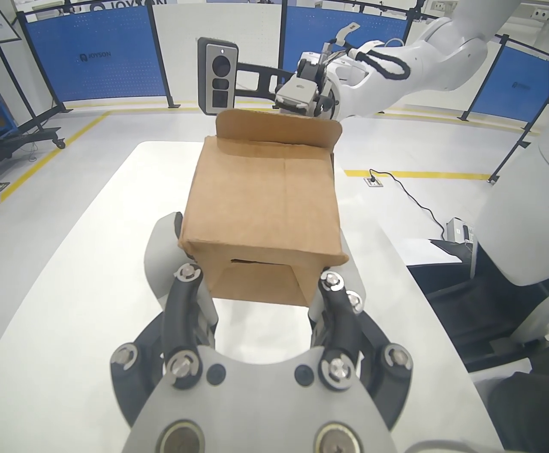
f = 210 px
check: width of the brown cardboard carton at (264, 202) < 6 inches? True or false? True
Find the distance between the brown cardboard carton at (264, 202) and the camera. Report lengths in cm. About 10.4 centimetres.
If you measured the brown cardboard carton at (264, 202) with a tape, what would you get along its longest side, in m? About 0.120 metres.
